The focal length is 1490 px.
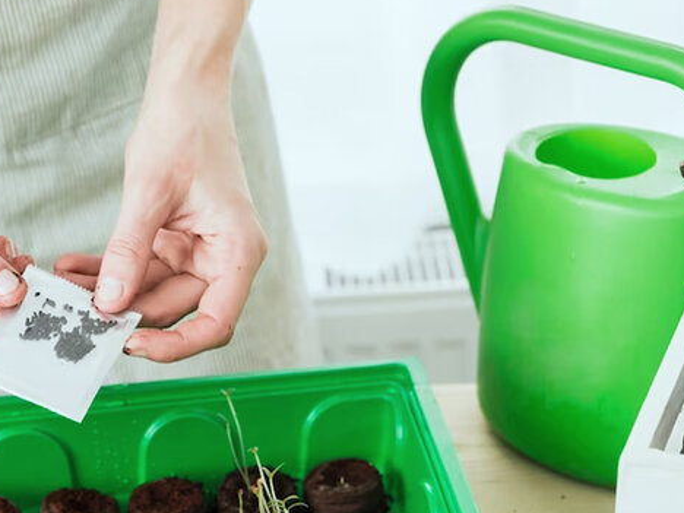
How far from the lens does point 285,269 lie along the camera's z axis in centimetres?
140

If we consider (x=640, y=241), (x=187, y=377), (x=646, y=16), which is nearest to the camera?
(x=640, y=241)

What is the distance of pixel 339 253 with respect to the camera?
2049 millimetres

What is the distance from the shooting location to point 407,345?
214 cm

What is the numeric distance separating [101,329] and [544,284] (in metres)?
0.30

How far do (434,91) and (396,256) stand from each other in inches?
38.5

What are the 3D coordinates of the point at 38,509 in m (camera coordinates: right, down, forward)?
(-0.22, 0.18, 1.06)

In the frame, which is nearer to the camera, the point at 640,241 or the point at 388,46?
the point at 640,241

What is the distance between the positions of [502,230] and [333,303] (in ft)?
3.46

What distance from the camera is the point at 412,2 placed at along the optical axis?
1893 millimetres

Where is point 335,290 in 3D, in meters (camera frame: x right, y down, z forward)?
(-0.01, 0.05, 2.09)

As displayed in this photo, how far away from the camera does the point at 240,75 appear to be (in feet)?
4.44

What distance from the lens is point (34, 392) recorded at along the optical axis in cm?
94

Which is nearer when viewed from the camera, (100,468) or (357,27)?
(100,468)

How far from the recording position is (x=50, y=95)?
1.28 meters

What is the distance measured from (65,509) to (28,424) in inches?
3.1

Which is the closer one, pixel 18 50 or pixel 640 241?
pixel 640 241

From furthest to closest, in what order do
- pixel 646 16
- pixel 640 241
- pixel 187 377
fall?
pixel 646 16, pixel 187 377, pixel 640 241

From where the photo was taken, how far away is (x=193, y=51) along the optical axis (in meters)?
1.07

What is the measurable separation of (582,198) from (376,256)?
3.52ft

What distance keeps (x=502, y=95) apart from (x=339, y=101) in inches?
8.3

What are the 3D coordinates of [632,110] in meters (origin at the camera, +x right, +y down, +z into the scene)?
(0.37, -0.19, 1.94)

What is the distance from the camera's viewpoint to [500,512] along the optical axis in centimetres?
104
